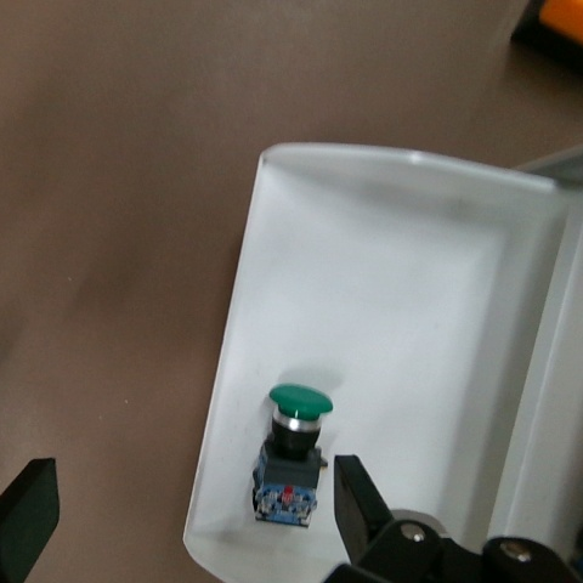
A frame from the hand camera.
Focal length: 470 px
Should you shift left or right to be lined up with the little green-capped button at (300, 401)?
Right.
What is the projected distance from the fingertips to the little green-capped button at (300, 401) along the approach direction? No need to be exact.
4 in.
